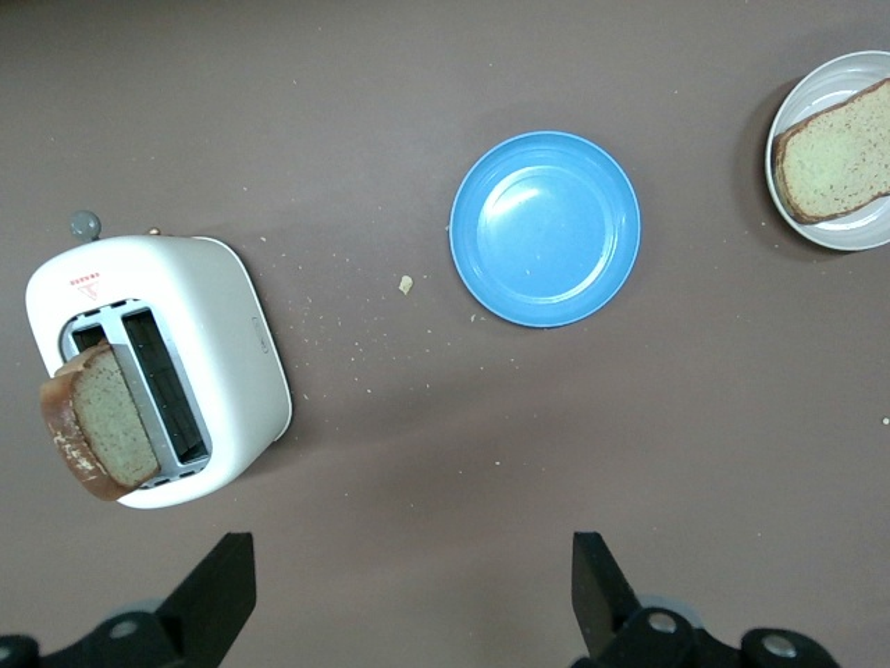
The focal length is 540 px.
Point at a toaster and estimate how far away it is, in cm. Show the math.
Position in the image: (171, 299)
Edges: (114, 238), (214, 490)
Size in pixels = sqrt((214 - 114)**2 + (490 - 238)**2) = 271 px
True size ~ 21.5 cm
Depth = focal length * true size / size in pixels = 540 * 21.5 / 271 = 42.8 cm
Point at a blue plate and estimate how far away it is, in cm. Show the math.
Position in the image: (545, 215)
Edges: (476, 297), (614, 160)
Size in pixels = sqrt((614 - 476)**2 + (297 - 160)**2) = 194 px
True size ~ 19.8 cm
Depth = focal length * true size / size in pixels = 540 * 19.8 / 194 = 55.1 cm
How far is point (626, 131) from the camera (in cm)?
56.7
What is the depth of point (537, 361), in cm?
59.8
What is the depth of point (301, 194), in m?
0.565
